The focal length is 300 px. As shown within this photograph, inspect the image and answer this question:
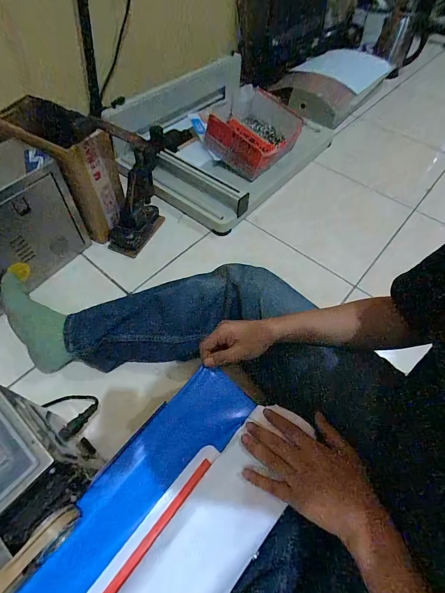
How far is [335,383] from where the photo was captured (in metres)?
0.433

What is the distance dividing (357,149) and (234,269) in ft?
3.012

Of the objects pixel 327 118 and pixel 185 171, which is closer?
pixel 185 171

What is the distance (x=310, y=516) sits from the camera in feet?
1.135

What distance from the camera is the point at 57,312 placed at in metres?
0.649

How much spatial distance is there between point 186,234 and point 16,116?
451 millimetres

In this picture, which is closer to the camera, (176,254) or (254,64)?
(176,254)

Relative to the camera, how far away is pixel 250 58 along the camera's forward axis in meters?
1.037

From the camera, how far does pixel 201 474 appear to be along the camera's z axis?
393 mm

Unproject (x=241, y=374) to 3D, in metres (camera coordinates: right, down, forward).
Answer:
(0.028, 0.117, 0.452)

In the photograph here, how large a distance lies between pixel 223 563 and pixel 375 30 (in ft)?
6.615

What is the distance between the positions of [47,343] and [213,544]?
47.4 cm

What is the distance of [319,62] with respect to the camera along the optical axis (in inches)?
47.50

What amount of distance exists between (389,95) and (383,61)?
0.144 m

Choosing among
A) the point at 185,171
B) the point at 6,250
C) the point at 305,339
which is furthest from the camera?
the point at 185,171

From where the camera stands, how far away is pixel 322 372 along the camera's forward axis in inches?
17.40

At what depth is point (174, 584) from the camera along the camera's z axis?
12.24 inches

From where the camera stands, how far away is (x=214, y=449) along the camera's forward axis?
1.341 feet

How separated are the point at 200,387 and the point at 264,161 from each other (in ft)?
2.283

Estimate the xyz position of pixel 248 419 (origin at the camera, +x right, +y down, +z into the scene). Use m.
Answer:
(0.036, 0.172, 0.424)

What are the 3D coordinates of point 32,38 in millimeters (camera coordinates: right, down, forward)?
(-451, -612, 714)

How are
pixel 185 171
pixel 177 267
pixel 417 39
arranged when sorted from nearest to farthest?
pixel 177 267
pixel 185 171
pixel 417 39

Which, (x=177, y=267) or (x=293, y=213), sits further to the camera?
(x=293, y=213)
